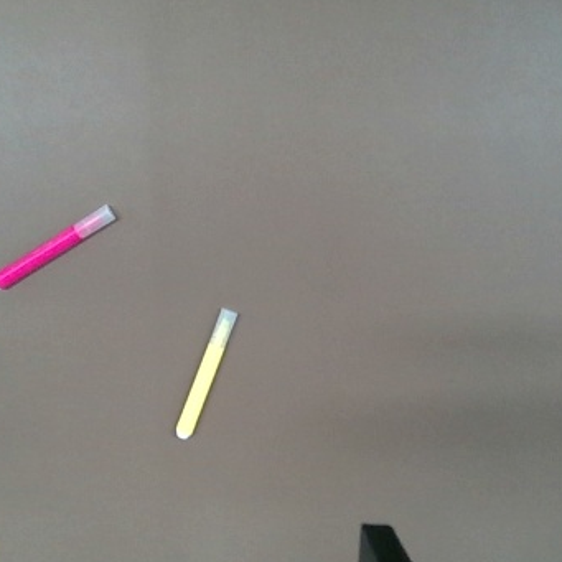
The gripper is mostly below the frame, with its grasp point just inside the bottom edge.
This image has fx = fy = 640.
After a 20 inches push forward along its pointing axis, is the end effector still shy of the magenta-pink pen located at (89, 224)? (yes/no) No.
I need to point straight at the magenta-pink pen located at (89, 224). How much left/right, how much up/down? Left: 4.1 inches, up: 3.3 inches.
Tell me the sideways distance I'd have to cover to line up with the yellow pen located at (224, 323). Right: 0.8 inches.
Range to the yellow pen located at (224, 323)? 23.4 inches.
